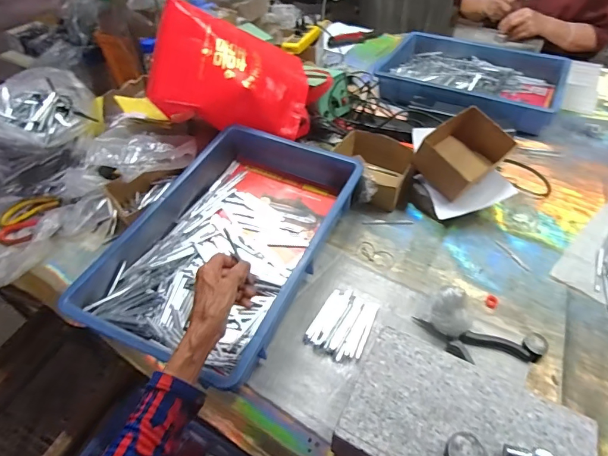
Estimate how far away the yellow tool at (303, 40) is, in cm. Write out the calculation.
Edge pixels: (283, 50), (322, 28)
Actual size across the view ≈ 13.0 cm
Size in the image = √((322 − 283)² + (50 − 28)²) = 45 px
Focal length ≈ 400 px
Distance from the camera = focal length × actual size / size in the image = 400 × 13.0 / 45 = 115.6 cm
